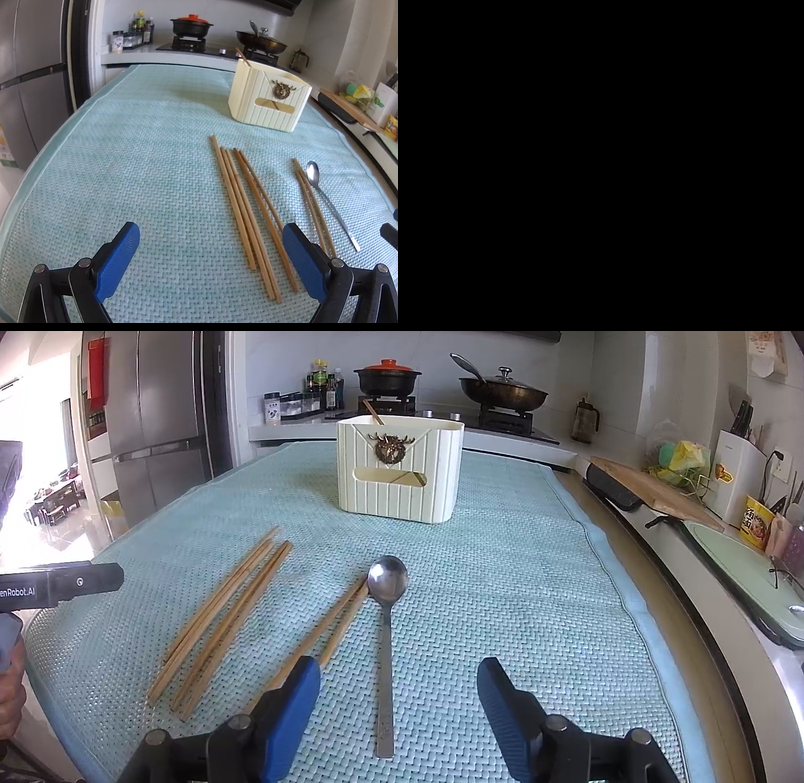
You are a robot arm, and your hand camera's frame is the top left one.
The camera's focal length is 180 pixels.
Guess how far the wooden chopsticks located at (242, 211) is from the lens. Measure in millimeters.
205 millimeters
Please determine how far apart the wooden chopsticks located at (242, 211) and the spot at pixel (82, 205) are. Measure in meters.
0.193 meters
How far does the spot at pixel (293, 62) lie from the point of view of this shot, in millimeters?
1090 millimeters
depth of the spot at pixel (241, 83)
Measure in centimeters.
35.3 centimeters
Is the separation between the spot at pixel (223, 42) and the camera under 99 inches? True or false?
True
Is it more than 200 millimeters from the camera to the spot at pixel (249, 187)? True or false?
True
